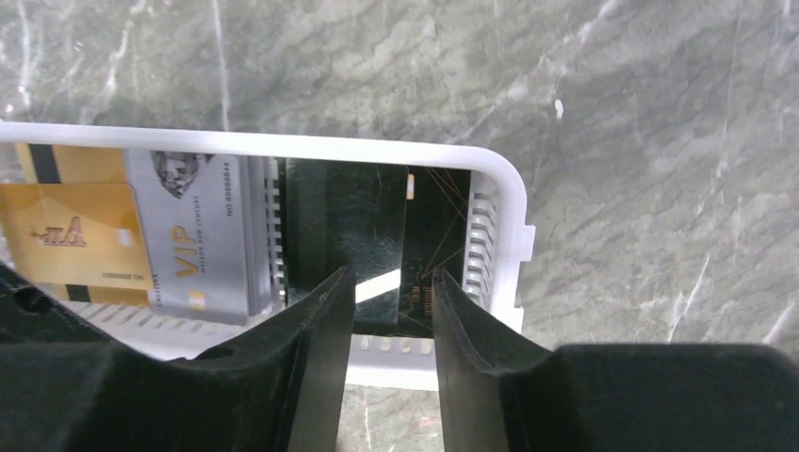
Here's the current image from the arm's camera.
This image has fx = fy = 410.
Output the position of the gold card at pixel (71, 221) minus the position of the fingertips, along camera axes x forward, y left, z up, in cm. (5.1, 16.0, 2.0)
